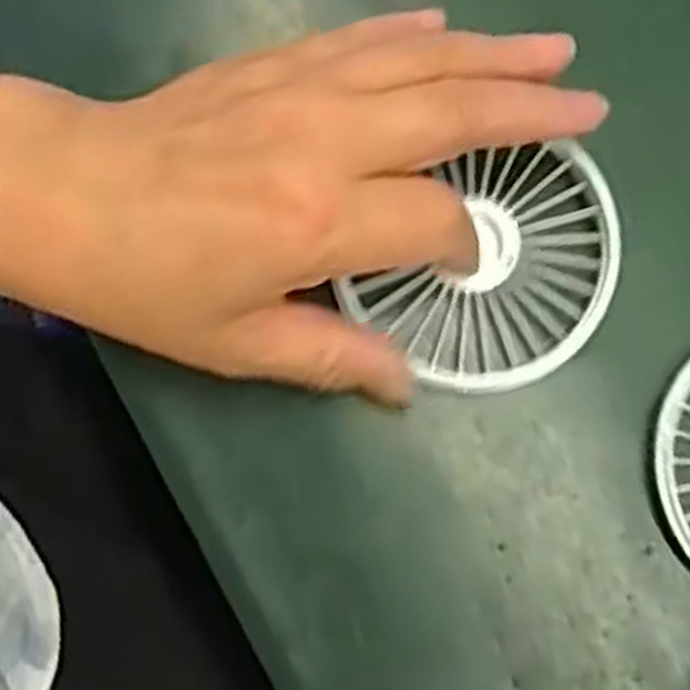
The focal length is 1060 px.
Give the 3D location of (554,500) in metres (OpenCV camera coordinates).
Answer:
(0.063, 0.045, 0.331)

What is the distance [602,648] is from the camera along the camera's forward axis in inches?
12.83

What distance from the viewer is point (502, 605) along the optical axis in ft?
1.079

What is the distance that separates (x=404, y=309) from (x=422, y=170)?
53 millimetres

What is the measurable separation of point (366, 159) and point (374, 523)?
116mm

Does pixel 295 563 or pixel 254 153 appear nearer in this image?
pixel 254 153

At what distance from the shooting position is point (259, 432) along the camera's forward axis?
1.104ft

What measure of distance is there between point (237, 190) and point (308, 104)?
0.101 feet

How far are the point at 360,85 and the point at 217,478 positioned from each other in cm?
12.8

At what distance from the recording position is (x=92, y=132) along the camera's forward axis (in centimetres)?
28.4

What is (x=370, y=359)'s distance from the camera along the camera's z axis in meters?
0.312

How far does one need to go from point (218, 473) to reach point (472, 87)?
140mm

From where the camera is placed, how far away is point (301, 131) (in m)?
0.277

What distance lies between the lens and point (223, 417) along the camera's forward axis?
1.101 ft

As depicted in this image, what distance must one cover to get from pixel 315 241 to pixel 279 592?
116mm

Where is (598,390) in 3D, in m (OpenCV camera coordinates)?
(0.078, 0.013, 0.333)

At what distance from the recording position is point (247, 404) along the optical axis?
337 mm

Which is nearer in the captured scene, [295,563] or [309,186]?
[309,186]

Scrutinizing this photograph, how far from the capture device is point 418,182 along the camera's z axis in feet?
0.949

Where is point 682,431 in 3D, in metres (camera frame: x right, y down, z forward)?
(0.101, 0.025, 0.325)
